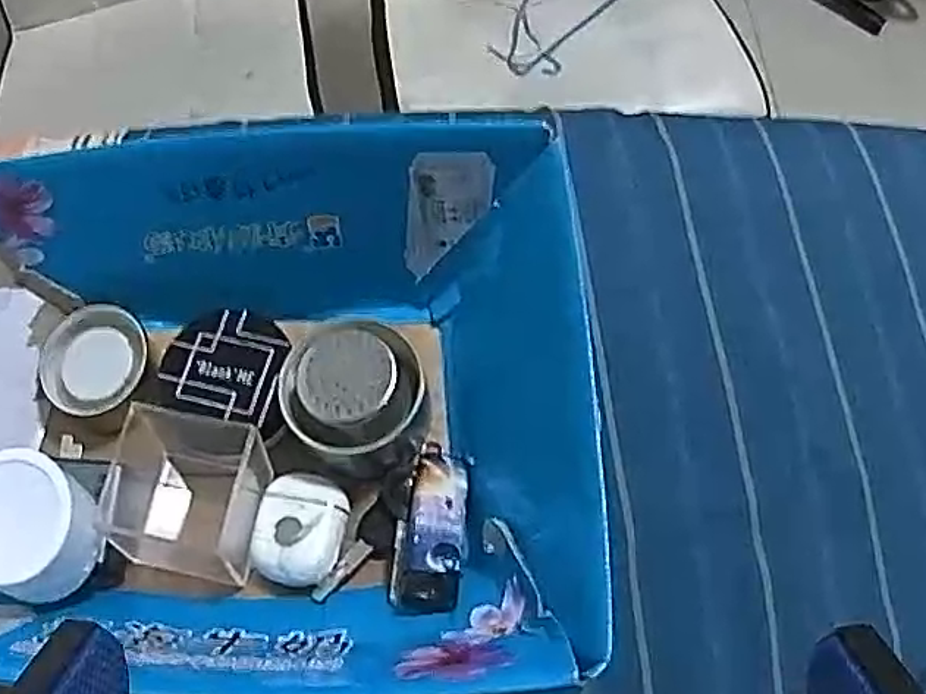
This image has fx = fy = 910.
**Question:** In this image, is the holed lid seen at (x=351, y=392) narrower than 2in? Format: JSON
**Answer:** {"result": false}

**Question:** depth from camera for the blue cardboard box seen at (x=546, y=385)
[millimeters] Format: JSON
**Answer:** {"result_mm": 379}

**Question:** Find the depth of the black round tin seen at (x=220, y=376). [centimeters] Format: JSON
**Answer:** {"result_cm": 44.7}

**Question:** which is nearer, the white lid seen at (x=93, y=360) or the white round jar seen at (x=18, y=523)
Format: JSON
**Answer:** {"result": "white round jar"}

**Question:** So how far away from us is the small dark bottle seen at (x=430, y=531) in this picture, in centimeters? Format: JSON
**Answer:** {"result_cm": 39.8}

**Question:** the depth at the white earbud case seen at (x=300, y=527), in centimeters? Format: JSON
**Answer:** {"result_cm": 41.6}

